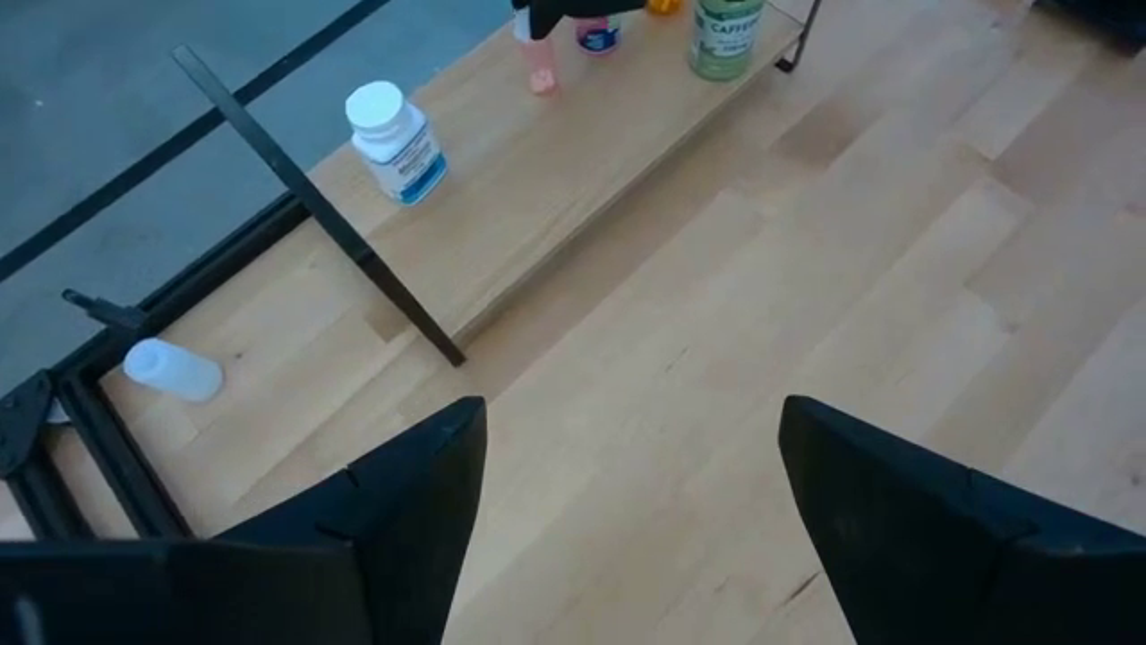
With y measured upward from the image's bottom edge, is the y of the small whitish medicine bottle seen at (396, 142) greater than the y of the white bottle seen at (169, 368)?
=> yes
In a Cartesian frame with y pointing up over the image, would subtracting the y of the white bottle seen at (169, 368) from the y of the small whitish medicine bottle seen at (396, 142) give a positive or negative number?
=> positive
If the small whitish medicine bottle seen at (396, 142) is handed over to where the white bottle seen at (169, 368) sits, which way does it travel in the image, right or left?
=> left
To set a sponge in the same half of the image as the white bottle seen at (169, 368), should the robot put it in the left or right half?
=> left
